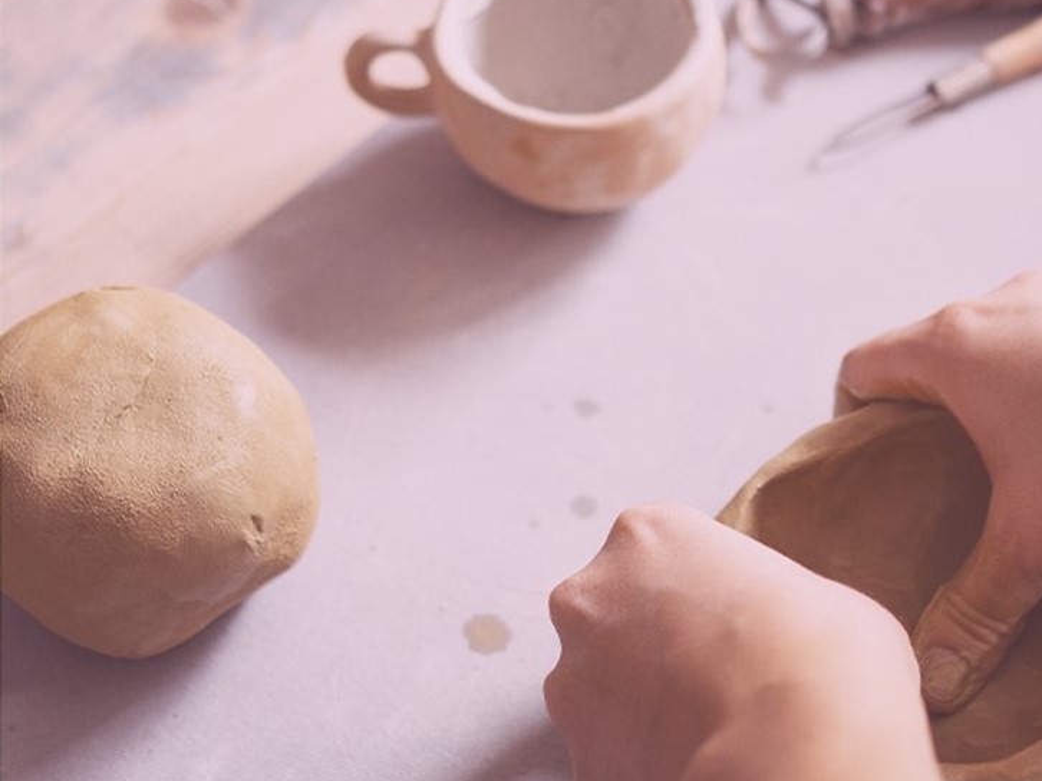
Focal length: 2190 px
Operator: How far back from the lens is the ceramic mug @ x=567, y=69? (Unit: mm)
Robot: approx. 803 mm
